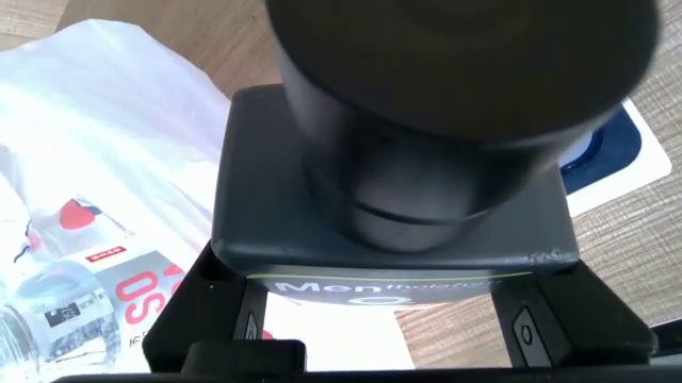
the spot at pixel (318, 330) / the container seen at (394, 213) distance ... 170 millimetres.
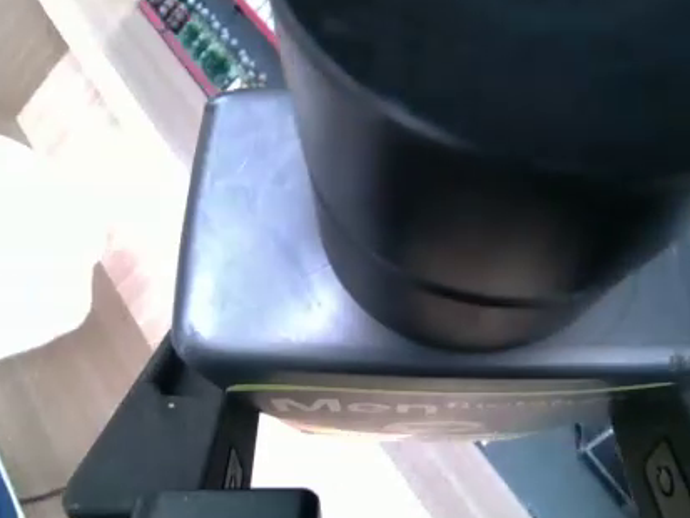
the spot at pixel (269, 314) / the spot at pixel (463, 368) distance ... 26 millimetres.
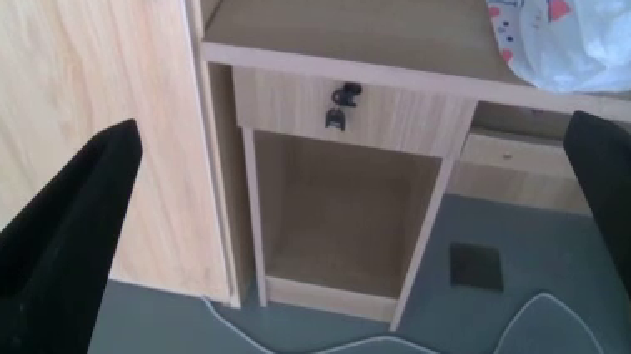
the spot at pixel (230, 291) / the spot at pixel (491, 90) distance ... 597 millimetres.
